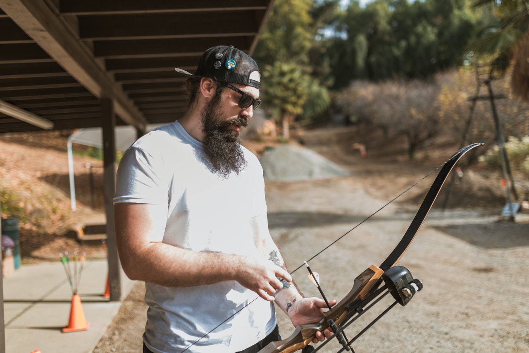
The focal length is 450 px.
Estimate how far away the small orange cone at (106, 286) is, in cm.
668.8
